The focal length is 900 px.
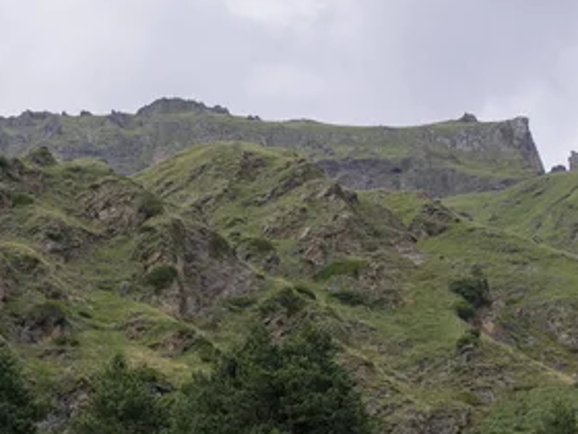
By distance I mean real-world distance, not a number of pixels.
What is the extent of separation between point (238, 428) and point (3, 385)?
15.7 meters

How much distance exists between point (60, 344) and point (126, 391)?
3878 cm

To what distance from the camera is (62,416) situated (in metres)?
70.9

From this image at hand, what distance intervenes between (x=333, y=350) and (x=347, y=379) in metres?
4.10

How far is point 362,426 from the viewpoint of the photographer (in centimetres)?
4007

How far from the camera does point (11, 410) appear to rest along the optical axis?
46.4 metres

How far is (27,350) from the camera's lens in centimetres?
7827

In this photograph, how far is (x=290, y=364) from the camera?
38907 millimetres

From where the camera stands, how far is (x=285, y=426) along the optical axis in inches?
1469

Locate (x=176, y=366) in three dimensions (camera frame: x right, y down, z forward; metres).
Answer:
(-9.79, 13.05, 78.60)

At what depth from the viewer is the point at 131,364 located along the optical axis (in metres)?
76.2

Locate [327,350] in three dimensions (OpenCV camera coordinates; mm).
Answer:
(1796, 6263, 42339)

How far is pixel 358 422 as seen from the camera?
39691 mm

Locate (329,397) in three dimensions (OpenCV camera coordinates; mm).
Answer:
(1697, 7610, 37999)

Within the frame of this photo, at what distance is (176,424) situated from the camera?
135 feet
